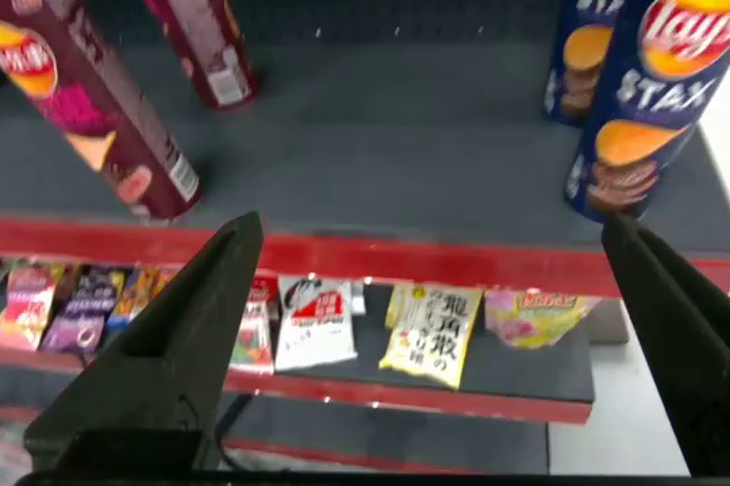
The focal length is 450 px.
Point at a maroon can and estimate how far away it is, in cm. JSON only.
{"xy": [35, 34], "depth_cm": 25.2}
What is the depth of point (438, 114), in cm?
45.9
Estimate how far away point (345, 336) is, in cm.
75.5
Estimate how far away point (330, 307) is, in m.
0.769
